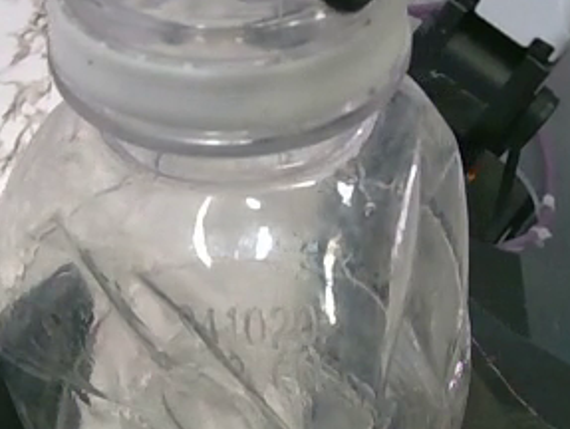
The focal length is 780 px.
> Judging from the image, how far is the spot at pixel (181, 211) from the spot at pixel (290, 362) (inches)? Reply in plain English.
The direct distance between the spot at pixel (181, 211) and the spot at pixel (290, 362) works out to 0.7 inches.
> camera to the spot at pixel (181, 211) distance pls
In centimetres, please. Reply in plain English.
The range from the camera to the spot at pixel (181, 211) is 7.2 centimetres.
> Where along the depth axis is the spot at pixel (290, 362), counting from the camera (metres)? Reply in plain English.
The spot at pixel (290, 362) has a depth from the camera of 0.074 metres.
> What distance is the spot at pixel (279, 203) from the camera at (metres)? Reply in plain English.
The spot at pixel (279, 203) has a depth from the camera of 0.072 metres.
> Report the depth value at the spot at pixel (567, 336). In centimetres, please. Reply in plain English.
The range from the camera to the spot at pixel (567, 336) is 50.6 centimetres.
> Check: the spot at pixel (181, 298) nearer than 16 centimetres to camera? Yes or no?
Yes
